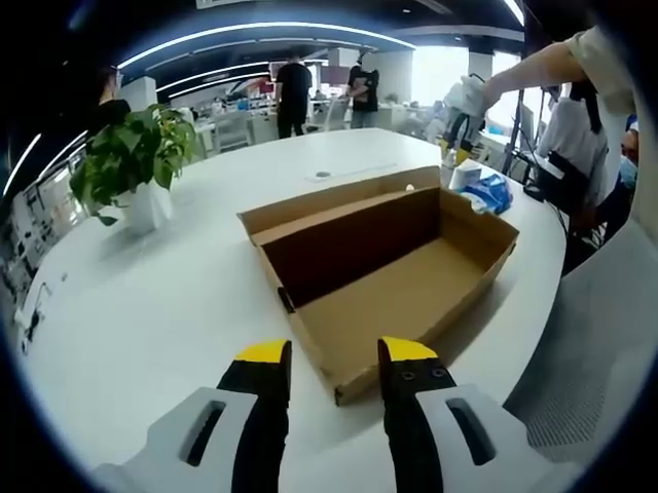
**Question:** does the camera sit more than 370 cm from the spot at pixel column 239, row 112
**Answer:** no

**Question:** Which is closest to the camera between the spot at pixel column 295, row 93 and the blue pack at column 491, row 192?
**Answer:** blue pack at column 491, row 192

**Question:** What is the distance between the camera and the brown cardboard shoe box at column 411, row 293 in centimeters?
**Answer:** 26.2

**Question:** Work out how far the spot at pixel column 296, row 72 is from the camera's viewpoint. Give it in centimeters.
**Answer:** 201.9

**Question:** Depth reading at the spot at pixel column 195, row 215 in centimeters?
**Answer:** 43.4

